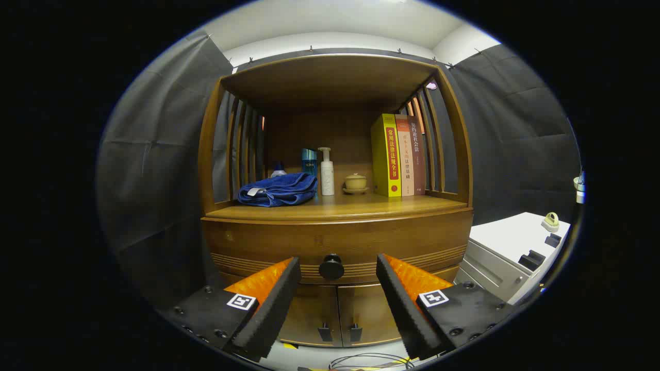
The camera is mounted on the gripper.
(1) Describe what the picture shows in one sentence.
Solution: A two-jawed gripper faces a brown cabinet whose open shelf holds a folded blue cloth, bottles, a small tan pot and some upright books.
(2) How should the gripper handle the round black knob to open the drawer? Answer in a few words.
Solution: Grip it firmly and pull straight out.
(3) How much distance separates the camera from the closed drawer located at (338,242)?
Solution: 10.3 inches
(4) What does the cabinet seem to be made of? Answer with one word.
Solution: Wood
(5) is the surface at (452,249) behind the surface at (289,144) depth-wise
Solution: no
